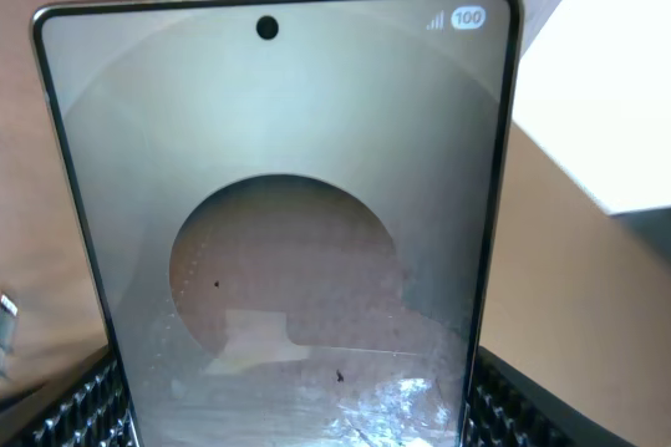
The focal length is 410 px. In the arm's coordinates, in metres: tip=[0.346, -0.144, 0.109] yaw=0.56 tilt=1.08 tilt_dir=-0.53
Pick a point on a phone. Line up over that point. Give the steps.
Phone: at (283, 128)
Where the gripper would land: (300, 367)
Gap right in the picture ~ 0.026 m (as if seen from straight overhead; perspective puts the point's pixel left of the landing spot)
Gap up in the picture ~ 0.037 m
Picture right, in the arm's axes = (cos(yaw), sin(yaw)) = (cos(0.56), sin(0.56)) = (0.847, 0.531)
Picture up, in the arm's axes = (-sin(yaw), cos(yaw)) = (-0.531, 0.847)
Move = gap right * picture right + gap up * picture up = 0.026 * (0.847, 0.531) + 0.037 * (-0.531, 0.847) = (0.002, 0.045) m
New position = tip + move = (0.346, -0.144) + (0.002, 0.045) = (0.348, -0.099) m
Length of the move = sqrt(0.002**2 + 0.045**2) = 0.045 m
Lined up to begin with (within 0.02 m)? 0.045 >= 0.02, so no
